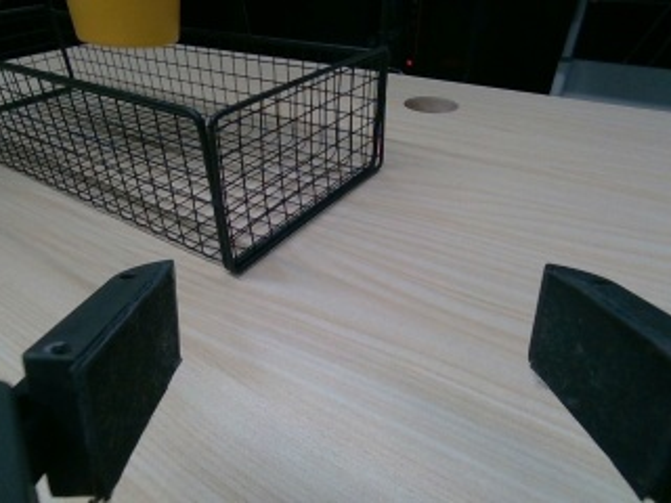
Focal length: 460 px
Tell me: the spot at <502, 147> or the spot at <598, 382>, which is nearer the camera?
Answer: The spot at <598, 382>
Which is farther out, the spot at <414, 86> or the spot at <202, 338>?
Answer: The spot at <414, 86>
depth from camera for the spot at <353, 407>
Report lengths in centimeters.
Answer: 15.8 cm
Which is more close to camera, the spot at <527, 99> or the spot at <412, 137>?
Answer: The spot at <412, 137>
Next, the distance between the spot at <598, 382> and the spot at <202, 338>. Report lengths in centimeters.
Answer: 14.5 cm
